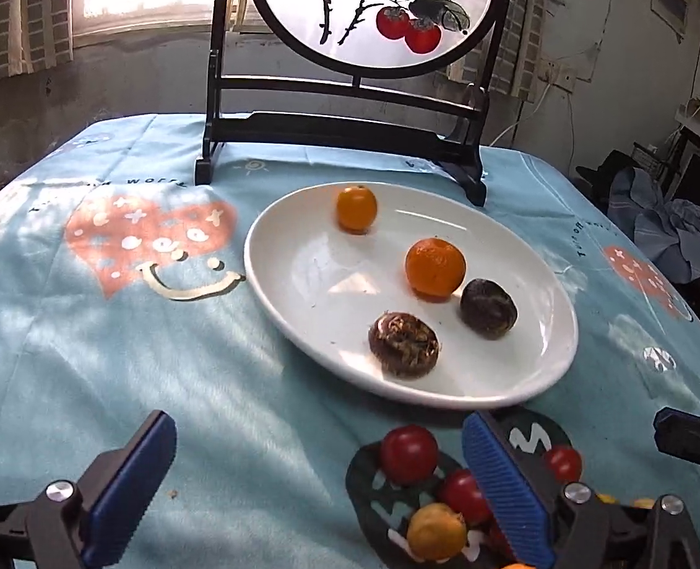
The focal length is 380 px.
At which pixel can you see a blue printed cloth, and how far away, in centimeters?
[101,348], 19.3 centimeters

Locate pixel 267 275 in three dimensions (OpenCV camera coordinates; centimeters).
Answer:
(-5.5, -0.6, 24.9)

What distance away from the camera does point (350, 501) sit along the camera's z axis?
0.161 metres

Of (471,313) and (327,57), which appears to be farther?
(327,57)

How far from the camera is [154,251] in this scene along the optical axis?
271 mm

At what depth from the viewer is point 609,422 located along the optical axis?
0.738 ft

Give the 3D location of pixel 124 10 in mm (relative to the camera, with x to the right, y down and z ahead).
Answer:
(-597, -783, 711)

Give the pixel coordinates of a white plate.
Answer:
[312,299]

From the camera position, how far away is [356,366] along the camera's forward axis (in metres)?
0.219

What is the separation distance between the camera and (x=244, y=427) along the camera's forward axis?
0.590 feet

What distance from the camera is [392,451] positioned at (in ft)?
0.554

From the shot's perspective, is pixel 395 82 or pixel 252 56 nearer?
pixel 252 56

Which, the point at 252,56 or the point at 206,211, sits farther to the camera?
the point at 252,56

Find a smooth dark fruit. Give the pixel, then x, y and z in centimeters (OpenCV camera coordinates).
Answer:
(488,308), at (9.7, 1.6, 25.3)

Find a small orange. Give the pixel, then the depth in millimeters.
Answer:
(356, 209), 329 millimeters

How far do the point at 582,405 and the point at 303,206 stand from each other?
279 millimetres

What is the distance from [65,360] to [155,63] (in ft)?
3.284

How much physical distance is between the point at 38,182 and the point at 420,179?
18.74 inches

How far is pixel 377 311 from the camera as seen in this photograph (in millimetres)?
265

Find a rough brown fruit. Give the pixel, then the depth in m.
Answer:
[403, 343], 0.212 m

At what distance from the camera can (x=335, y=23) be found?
379 millimetres

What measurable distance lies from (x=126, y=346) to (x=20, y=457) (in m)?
0.097
